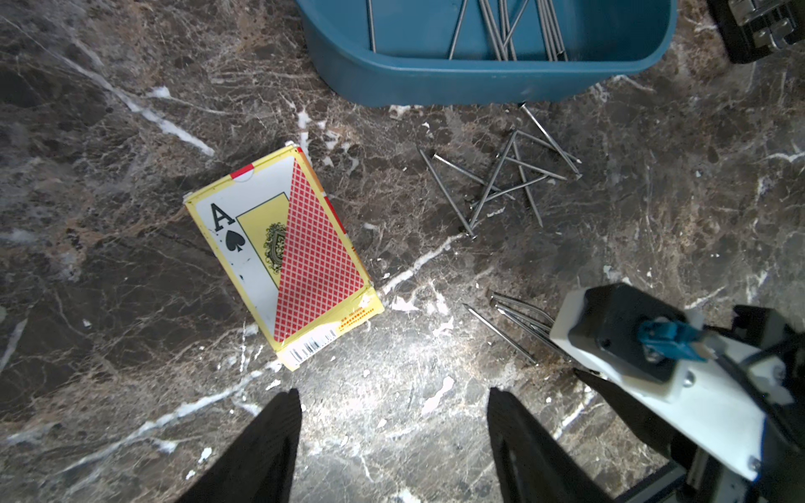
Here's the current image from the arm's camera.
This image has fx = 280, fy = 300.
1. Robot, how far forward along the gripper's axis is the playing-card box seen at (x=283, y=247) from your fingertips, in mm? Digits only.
80
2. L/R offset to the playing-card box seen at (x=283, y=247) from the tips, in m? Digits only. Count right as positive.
-0.063
